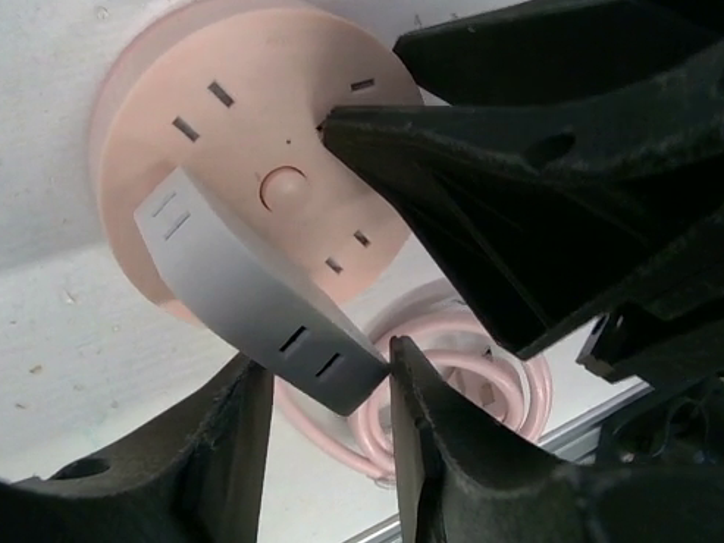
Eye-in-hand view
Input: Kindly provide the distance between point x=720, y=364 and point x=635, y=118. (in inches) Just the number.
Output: 2.1
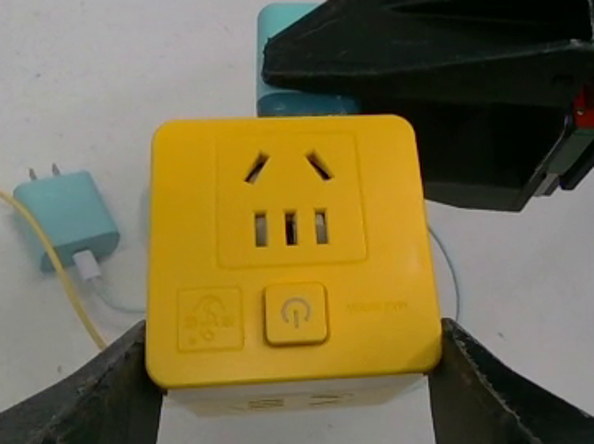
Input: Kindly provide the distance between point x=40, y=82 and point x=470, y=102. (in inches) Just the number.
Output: 12.9
